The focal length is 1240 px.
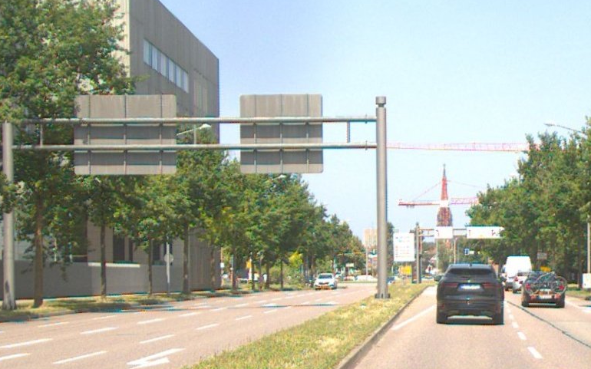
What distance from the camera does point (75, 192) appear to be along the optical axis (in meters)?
63.8

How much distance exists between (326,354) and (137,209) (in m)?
47.2

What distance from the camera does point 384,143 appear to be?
49.3 metres

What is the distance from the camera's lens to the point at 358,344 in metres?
21.5

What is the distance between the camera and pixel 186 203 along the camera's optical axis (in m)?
73.1

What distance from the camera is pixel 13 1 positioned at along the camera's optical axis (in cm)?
5271

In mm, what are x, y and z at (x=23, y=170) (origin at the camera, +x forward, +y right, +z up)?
(53301, -11078, 480)

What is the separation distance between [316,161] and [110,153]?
816cm

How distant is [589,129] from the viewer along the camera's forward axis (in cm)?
5118

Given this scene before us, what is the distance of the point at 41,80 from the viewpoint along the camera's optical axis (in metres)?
51.1

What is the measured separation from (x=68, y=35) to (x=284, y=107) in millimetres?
9109

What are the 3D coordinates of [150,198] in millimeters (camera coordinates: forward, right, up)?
(63085, -7075, -685)

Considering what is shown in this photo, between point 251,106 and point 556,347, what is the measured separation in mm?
27805

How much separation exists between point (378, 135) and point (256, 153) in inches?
192

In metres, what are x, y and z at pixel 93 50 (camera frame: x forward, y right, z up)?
(52.46, -8.11, 5.16)

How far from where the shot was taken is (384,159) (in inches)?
1942

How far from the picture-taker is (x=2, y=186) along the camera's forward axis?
1784 inches
